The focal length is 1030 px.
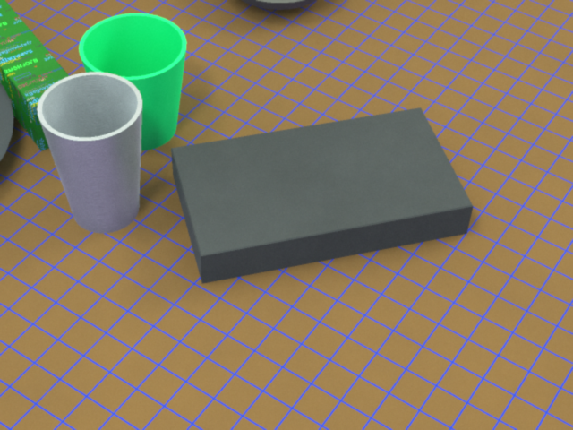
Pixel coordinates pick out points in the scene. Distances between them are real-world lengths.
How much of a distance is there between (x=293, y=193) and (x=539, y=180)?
19.7cm

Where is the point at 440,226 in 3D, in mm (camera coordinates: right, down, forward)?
(109, 8, 727)

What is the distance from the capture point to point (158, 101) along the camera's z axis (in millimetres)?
754

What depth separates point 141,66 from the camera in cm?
80.5

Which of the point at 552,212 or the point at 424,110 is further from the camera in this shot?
the point at 424,110

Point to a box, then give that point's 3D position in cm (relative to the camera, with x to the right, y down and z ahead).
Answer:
(317, 193), at (2.2, -1.5, 72.4)

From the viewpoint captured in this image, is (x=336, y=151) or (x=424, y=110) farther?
(x=424, y=110)

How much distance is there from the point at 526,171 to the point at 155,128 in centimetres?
28.6

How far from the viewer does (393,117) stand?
0.781 m

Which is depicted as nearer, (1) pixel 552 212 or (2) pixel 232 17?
(1) pixel 552 212

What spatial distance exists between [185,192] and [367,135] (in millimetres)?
145

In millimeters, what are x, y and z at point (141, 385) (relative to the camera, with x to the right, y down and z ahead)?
(-91, 108, 648)

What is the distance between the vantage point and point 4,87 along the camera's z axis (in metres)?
0.805

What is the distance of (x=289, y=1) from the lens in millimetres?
885

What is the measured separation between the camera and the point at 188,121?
818mm

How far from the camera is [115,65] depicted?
797 millimetres

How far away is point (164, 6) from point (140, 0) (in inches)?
0.95

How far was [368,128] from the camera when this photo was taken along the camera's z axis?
30.39 inches
